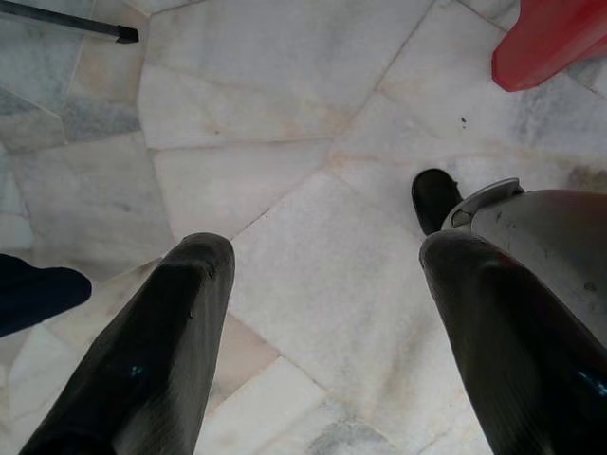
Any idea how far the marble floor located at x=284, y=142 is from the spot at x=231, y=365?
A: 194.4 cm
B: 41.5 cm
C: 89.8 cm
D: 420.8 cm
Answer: B
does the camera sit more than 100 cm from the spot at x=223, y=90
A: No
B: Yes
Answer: A
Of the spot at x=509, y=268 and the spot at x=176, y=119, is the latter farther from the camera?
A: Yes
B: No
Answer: A
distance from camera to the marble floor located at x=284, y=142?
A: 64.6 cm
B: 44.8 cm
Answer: A
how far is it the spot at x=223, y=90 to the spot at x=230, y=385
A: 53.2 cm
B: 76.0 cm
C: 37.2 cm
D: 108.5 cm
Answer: A
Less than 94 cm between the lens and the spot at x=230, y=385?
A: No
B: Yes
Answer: B
